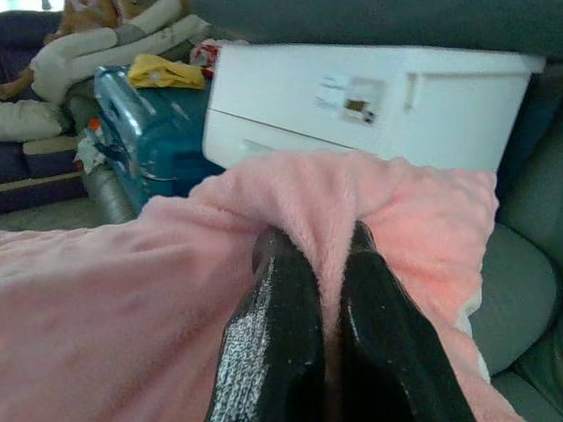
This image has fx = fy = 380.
### Do you think the point at (461, 313) or the point at (301, 282) is closer to the camera?
The point at (301, 282).

### Do you think the point at (337, 142) or the point at (536, 215) is closer to the camera?
The point at (337, 142).

### Do you think the point at (499, 148) or the point at (309, 296) is closer to the camera?
The point at (309, 296).

### I'd like the distance from the camera to the point at (465, 148). Give it in cm. A rough figure will do.
54 centimetres.

### Could you work out the distance between the point at (461, 313) and the point at (309, 296) (cm)? A rough figure will do.
8 centimetres.

### What's the distance between the point at (301, 282) and the point at (499, 148) (cm)? A rough figure will do.
67 centimetres.

